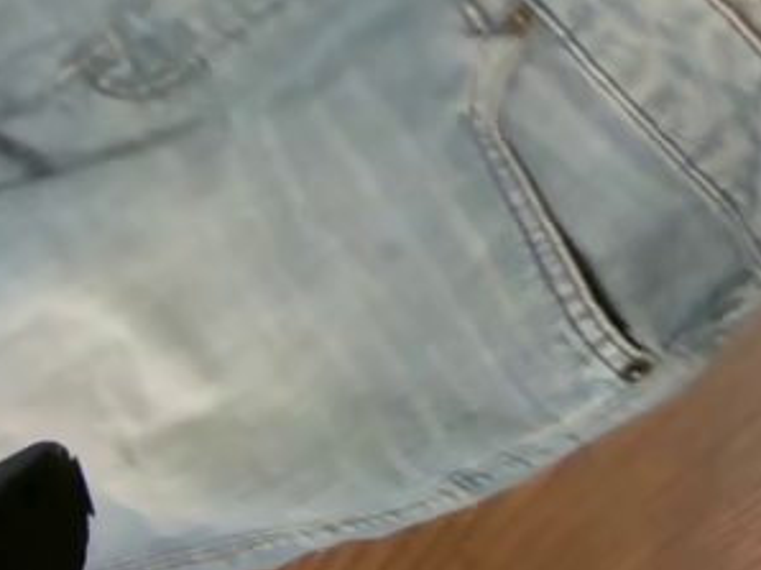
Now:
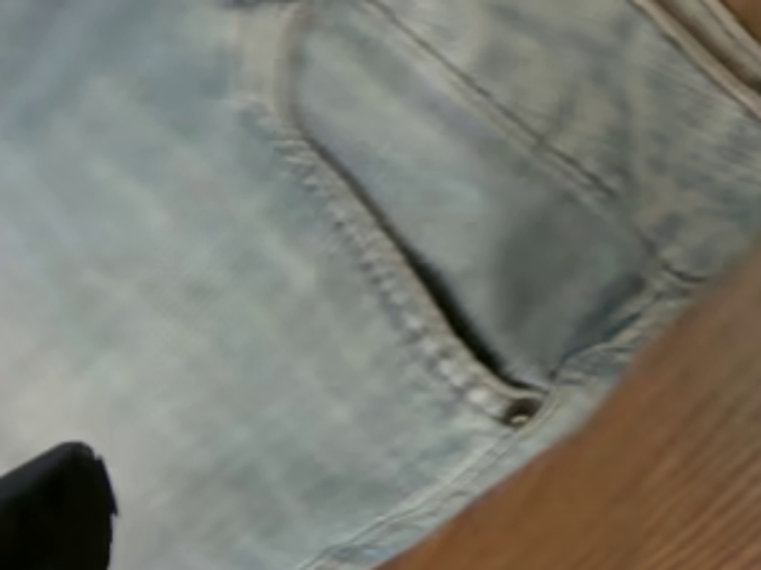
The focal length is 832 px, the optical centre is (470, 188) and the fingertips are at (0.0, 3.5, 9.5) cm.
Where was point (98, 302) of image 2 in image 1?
[306, 248]
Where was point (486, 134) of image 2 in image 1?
[646, 152]
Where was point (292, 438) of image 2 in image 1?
[443, 376]
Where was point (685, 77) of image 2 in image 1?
out of view
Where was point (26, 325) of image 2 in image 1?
[245, 259]
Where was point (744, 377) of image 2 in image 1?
out of view
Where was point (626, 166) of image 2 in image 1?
[752, 185]
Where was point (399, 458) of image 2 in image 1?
[531, 399]
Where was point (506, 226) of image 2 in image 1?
[646, 225]
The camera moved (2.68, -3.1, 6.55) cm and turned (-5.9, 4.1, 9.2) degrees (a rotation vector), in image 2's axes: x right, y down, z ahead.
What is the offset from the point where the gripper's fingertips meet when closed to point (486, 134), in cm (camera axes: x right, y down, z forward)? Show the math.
In image 1: (646, 152)
Lens distortion: small
Corrected for the turn = (646, 152) rotated by (5.9, -4.1, -9.2) degrees = (572, 44)
Disparity in y = 44 - 134 = -90 px
Pixels from centre = 44 - 188 = -144 px
Depth = (focal length * move down - pixels from centre * move ahead) / disparity = (832 * (-3.1) - (-144) * 6.55) / (-90) = (-2579.2 - (-943.2)) / (-90) = -1636 / (-90) = 18.2 cm
Right of the camera = (x - centre x) * depth / focal length = (486 - 470) * 18.2 / 832 = 0.3 cm
Down from the camera = (y - centre y) * depth / focal length = (134 - 188) * 18.2 / 832 = -1.2 cm
Offset = (right, down, depth) - fingertips = (0.3, -1.2, 18.2) - (0.0, 3.5, 9.5) = (0.3, -4.7, 8.7) cm
Between the fingers? no
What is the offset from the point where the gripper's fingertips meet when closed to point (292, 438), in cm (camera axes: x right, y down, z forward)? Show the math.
In image 1: (443, 376)
Lens distortion: small
Corrected for the turn = (443, 376) rotated by (5.9, -4.1, -9.2) degrees = (408, 295)
Disparity in y = 295 - 438 = -143 px
Pixels from centre = 295 - 188 = 107 px
Depth = (focal length * move down - pixels from centre * move ahead) / disparity = (832 * (-3.1) - 107 * 6.55) / (-143) = (-2579.2 - 700.85) / (-143) = -3280.05 / (-143) = 22.9 cm
Right of the camera = (x - centre x) * depth / focal length = (292 - 470) * 22.9 / 832 = -4.9 cm
Down from the camera = (y - centre y) * depth / focal length = (438 - 188) * 22.9 / 832 = 6.9 cm
Offset = (right, down, depth) - fingertips = (-4.9, 6.9, 22.9) - (0.0, 3.5, 9.5) = (-4.9, 3.4, 13.4) cm
Between the fingers? no
